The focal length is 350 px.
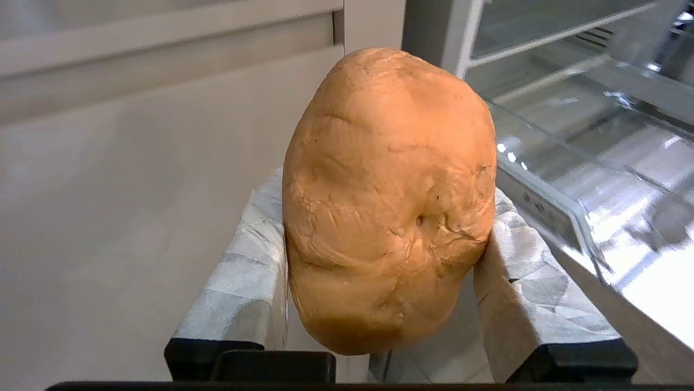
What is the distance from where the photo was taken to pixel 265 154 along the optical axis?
31.9 cm

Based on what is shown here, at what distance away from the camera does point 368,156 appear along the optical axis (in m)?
0.096

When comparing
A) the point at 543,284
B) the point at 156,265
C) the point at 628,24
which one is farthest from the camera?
the point at 628,24

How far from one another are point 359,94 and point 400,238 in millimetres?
42

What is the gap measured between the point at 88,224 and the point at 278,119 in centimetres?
16.7

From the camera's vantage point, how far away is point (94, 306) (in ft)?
0.998

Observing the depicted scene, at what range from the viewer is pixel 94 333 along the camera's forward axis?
0.317 m

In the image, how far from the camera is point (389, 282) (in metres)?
0.108

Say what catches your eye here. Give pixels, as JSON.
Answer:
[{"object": "drawer", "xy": [612, 179]}]

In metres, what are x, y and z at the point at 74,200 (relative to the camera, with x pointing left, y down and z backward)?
(0.195, 0.000, -0.250)

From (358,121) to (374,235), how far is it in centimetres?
3.2

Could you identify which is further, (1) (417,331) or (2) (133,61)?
(2) (133,61)

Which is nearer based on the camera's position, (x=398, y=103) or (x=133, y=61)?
(x=398, y=103)

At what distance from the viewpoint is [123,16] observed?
213 millimetres

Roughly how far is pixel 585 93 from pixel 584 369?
0.704 metres

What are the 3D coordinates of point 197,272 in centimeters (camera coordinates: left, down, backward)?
(14.9, 7.1, -34.8)

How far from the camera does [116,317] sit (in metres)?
0.323

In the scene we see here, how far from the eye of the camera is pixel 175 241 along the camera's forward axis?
0.315 meters
